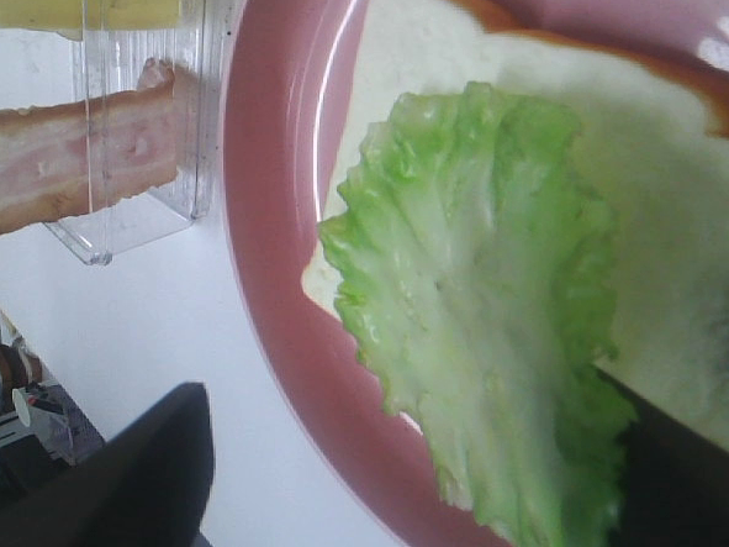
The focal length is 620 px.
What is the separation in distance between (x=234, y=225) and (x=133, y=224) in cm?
7.4

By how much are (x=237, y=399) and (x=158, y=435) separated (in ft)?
0.72

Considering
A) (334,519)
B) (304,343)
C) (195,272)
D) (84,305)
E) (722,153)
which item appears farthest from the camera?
(84,305)

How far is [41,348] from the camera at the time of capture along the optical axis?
49.6 cm

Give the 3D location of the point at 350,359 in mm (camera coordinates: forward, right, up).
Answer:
(217, -5, -30)

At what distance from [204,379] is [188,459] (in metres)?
0.23

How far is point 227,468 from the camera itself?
332mm

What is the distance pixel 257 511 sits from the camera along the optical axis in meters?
0.32

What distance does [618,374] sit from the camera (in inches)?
5.13

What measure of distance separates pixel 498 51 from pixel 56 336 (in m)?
0.43

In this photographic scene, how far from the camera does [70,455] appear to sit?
1065mm

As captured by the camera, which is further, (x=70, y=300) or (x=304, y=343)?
(x=70, y=300)

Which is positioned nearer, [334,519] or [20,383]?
[334,519]

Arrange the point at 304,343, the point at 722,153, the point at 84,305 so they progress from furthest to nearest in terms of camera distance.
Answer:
the point at 84,305 > the point at 304,343 > the point at 722,153

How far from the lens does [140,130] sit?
24.5cm

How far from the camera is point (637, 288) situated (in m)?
0.12

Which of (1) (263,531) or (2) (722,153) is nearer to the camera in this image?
(2) (722,153)

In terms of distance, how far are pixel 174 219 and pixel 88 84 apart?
75 mm

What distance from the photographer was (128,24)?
224 mm

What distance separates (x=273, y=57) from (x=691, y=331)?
14.2cm

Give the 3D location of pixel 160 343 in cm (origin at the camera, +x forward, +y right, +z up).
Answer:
(34.9, -11.4, -3.9)

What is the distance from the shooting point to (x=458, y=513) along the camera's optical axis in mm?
193

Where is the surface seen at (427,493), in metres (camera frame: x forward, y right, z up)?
(0.198, 0.020, -0.070)
